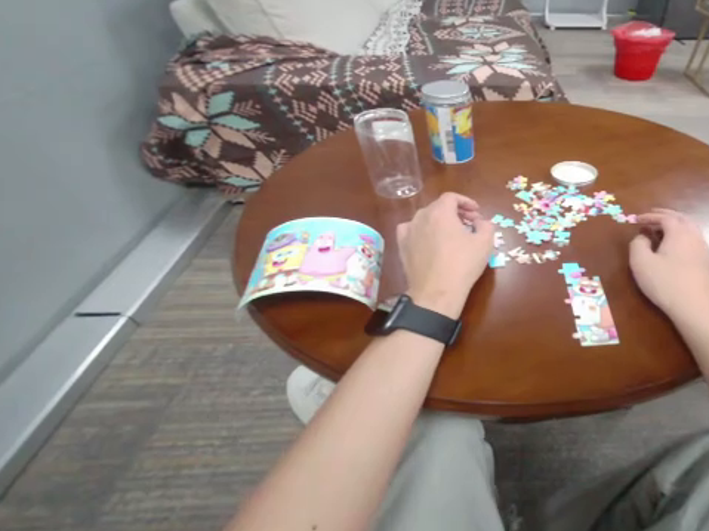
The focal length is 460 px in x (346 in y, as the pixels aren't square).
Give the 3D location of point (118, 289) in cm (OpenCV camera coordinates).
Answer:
(-48.0, 4.8, 129.1)

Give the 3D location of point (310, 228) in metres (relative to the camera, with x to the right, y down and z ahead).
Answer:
(-0.037, -0.045, 0.449)

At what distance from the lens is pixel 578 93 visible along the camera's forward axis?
184.3 centimetres

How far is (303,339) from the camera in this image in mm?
411

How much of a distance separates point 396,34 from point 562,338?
167.8cm

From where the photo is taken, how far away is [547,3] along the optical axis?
2532 millimetres

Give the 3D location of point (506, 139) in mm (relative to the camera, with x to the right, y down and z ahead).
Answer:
(194, -225, 584)

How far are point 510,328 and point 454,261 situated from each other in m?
0.085

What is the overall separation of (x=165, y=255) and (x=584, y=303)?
3.881 feet

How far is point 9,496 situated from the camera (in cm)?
105.7

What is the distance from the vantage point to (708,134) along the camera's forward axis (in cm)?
141.7

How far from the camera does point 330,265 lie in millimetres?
410

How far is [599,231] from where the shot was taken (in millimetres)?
412

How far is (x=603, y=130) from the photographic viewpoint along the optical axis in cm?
54.2

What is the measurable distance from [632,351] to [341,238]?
269 mm

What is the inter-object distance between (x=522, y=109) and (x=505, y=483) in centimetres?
76.7

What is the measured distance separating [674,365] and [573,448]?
60.7 centimetres

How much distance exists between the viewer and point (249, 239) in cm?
53.4
